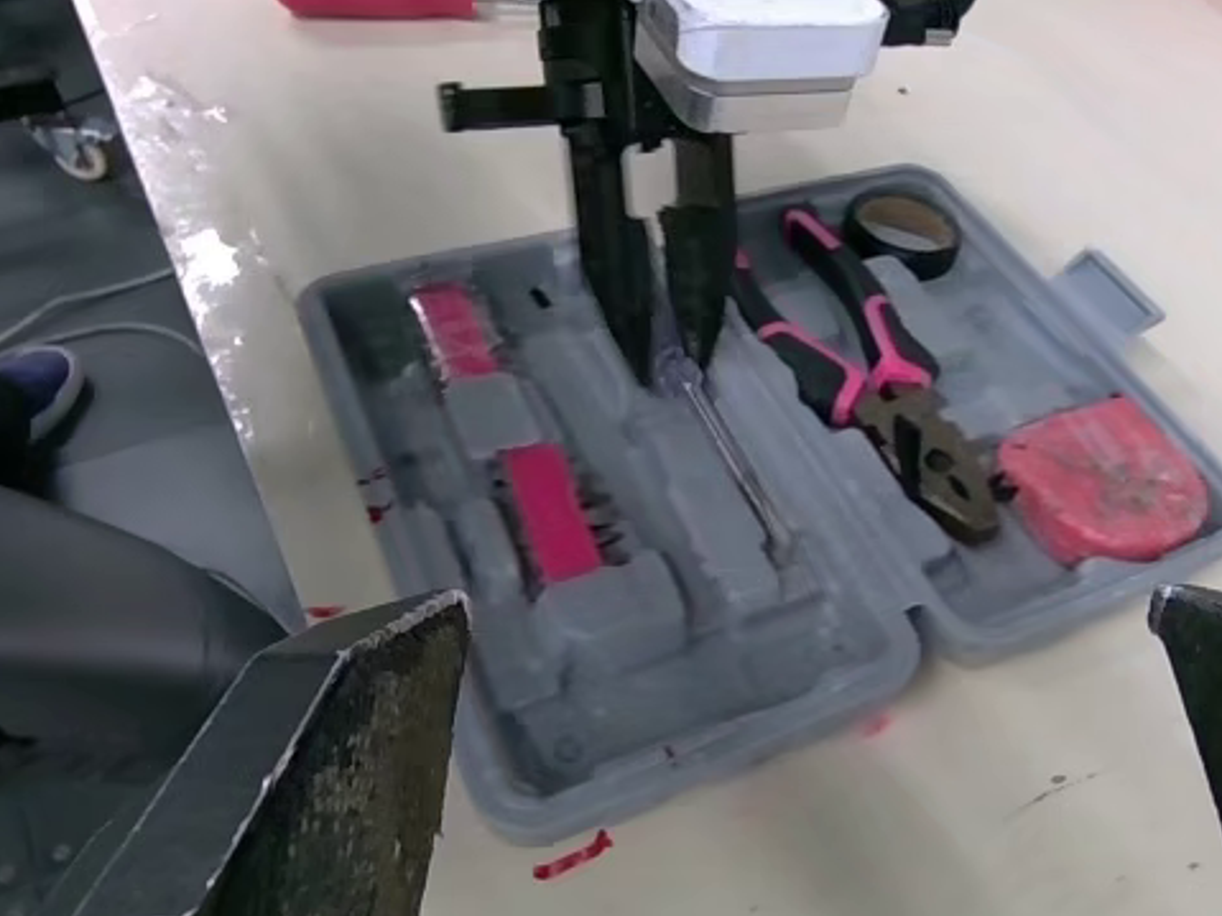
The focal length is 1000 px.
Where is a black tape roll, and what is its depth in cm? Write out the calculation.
Pixel: (896, 223)
Opposite edges: (848, 207), (957, 251)
Size in pixels = sqrt((957 - 848)^2 + (251 - 207)^2) = 118 px
Real size ≈ 4.3 cm
Depth = focal length * real size / size in pixels = 1000 * 4.3 / 118 = 36.4 cm
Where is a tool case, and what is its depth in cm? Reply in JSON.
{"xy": [641, 677], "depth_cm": 26.1}
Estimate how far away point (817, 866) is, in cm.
24.3
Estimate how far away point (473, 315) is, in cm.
32.0
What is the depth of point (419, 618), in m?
0.089
